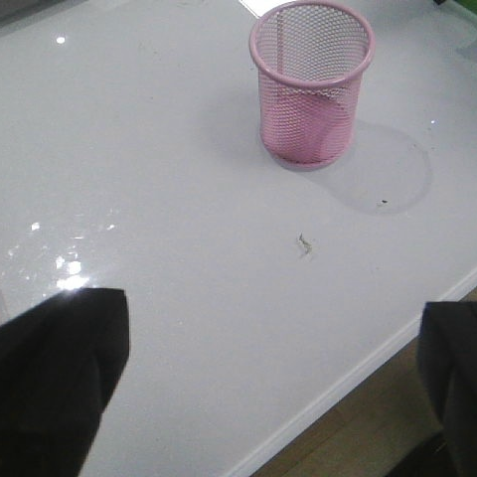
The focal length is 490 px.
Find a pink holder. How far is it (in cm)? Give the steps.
Pixel: (312, 49)
Edges: (259, 70), (357, 96)
Size in the image = √((357 - 259)² + (96 - 70)²) = 101 px
Real size ≈ 7.7 cm
Distance from the camera = focal length · real size / size in the image = 490 · 7.7 / 101 = 37.4 cm
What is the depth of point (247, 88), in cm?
46.1
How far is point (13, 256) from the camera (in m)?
0.378
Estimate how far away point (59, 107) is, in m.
0.453
